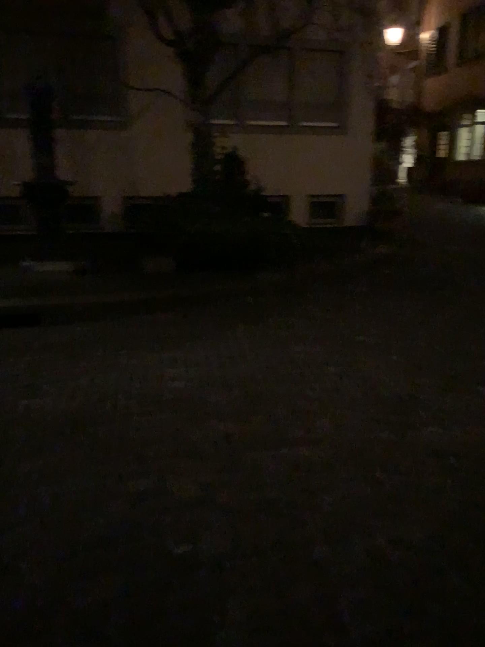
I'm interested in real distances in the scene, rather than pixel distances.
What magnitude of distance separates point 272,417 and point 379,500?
2.81ft

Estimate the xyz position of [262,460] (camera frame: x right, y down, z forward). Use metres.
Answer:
(0.10, 0.67, 2.52)

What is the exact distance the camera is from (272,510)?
2.15m

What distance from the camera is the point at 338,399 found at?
10.4ft

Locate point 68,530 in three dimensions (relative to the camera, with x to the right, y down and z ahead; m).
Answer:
(-0.65, 0.80, 2.01)

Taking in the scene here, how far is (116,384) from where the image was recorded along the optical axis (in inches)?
133

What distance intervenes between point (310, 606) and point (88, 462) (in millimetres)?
1236

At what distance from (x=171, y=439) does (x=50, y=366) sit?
1380 mm

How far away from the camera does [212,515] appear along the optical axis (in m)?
2.11

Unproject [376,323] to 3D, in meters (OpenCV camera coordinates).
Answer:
(1.17, 0.06, 4.64)

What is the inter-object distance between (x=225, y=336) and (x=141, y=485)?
212cm

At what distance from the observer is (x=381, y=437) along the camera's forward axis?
2742 millimetres

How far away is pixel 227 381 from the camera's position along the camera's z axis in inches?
135

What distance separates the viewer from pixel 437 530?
2035mm

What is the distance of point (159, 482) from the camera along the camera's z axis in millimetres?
2328

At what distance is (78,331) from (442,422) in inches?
115

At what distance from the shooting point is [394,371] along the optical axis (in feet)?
11.8
